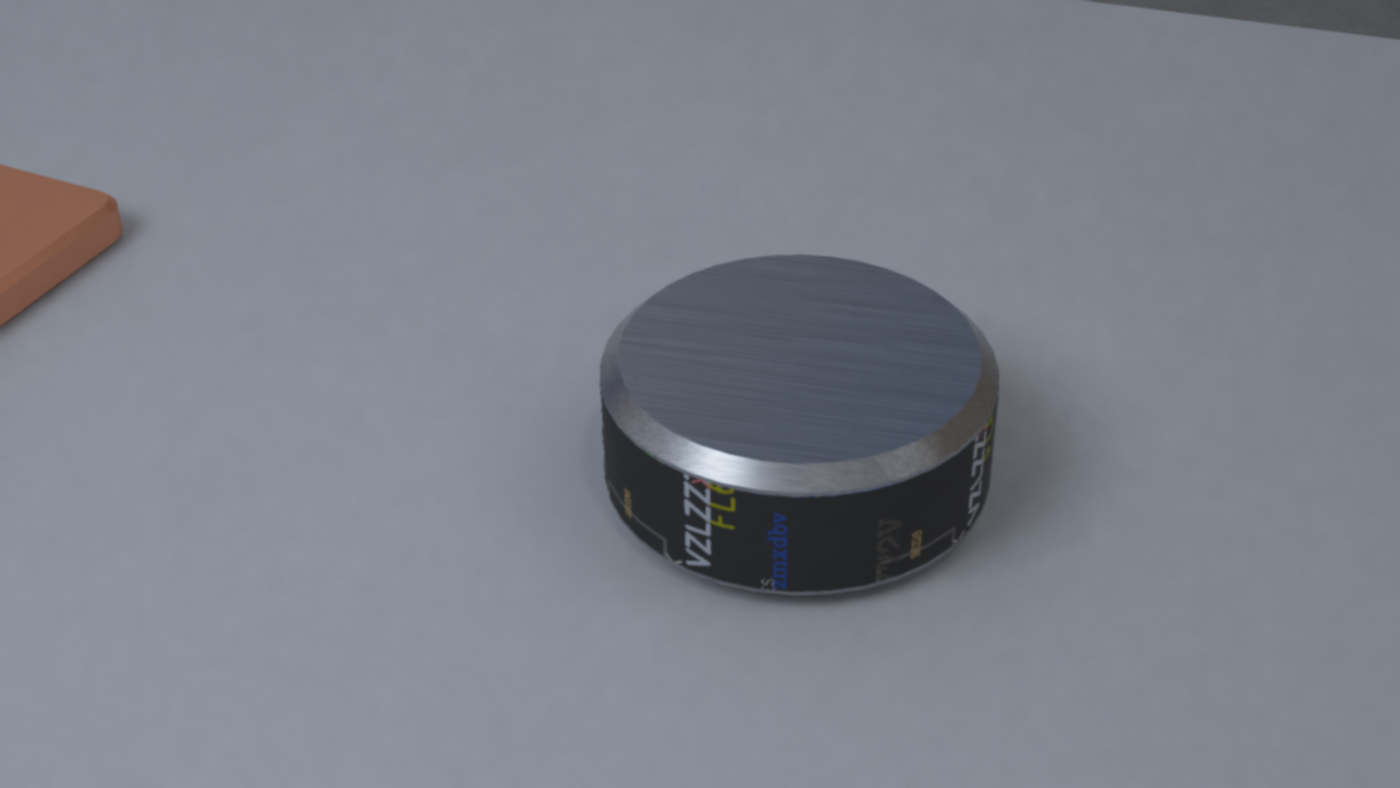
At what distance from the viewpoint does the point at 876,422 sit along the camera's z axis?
15.25 inches

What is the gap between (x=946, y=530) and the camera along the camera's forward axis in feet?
1.304

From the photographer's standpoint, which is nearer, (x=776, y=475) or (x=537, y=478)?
(x=776, y=475)

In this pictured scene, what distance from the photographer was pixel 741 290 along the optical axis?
0.427 m

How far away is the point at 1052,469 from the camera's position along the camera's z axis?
0.431m

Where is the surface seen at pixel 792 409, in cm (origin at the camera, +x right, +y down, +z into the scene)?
(1.9, 0.3, 39.1)

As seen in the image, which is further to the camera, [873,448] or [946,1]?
[946,1]

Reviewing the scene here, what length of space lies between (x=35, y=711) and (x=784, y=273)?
182 mm

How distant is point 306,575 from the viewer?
0.405 m

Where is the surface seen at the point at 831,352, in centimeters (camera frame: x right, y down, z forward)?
(2.8, -0.9, 40.7)

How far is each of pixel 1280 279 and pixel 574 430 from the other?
0.616 ft

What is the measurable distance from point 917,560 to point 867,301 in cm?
6.1

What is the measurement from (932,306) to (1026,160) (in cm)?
13.7

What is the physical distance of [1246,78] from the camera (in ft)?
1.909

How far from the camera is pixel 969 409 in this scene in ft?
1.287

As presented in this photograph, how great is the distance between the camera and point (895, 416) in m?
0.389

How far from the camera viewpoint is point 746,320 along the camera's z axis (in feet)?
1.370

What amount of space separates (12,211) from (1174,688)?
319 millimetres

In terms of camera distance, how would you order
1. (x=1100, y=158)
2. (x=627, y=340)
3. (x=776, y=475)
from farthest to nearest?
(x=1100, y=158) > (x=627, y=340) > (x=776, y=475)

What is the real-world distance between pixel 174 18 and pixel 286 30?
3.9cm

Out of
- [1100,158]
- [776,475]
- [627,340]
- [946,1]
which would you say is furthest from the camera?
[946,1]

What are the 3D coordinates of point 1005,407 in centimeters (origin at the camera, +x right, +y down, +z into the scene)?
(7.1, 0.3, 44.9)
